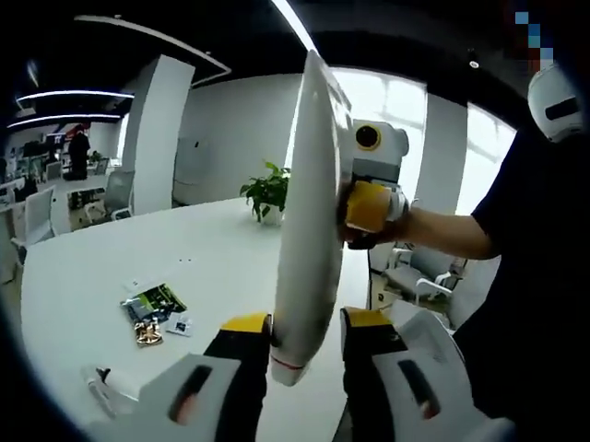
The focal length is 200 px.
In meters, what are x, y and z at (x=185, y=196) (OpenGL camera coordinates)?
(-2.163, 0.469, -3.260)

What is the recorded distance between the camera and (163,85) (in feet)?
5.670

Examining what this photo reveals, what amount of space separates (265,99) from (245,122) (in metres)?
0.480

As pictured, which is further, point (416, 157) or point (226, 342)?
point (416, 157)

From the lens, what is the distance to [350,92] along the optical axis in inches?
85.33

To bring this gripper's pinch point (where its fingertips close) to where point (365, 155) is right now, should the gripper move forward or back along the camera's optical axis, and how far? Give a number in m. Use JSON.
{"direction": "forward", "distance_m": 0.057}

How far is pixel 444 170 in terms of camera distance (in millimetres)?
1905

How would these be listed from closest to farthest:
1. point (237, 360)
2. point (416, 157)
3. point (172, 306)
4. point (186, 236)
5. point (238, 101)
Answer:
point (237, 360) < point (172, 306) < point (186, 236) < point (416, 157) < point (238, 101)

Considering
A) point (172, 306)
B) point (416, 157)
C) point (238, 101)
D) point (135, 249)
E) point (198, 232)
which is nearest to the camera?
point (172, 306)

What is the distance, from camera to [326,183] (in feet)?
0.218

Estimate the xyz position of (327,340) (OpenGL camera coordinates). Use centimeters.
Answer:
(6.9, -28.3, -39.6)

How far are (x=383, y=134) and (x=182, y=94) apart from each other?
3.263 meters

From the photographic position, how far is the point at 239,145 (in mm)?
2756

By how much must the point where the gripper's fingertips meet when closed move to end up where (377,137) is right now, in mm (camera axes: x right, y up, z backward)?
(83, 136, -50)

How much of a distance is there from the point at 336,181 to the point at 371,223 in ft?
0.122

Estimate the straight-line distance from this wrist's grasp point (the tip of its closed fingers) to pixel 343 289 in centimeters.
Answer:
55.5

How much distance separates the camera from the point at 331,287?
85 millimetres

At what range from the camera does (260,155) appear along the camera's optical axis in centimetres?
268.4

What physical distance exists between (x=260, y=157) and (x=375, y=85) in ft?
6.469

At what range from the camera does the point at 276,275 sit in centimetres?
63.7

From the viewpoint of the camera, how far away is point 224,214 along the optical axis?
116.5cm

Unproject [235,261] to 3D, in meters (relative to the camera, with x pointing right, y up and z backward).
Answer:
(-0.230, -0.145, -0.672)

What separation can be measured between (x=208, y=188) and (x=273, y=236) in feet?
8.491

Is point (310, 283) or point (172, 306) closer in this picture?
point (310, 283)

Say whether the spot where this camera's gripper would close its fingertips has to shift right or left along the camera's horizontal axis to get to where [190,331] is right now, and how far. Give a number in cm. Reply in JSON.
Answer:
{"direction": "left", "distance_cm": 23.3}

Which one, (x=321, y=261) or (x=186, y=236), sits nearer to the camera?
(x=321, y=261)

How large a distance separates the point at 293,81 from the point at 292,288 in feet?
10.129
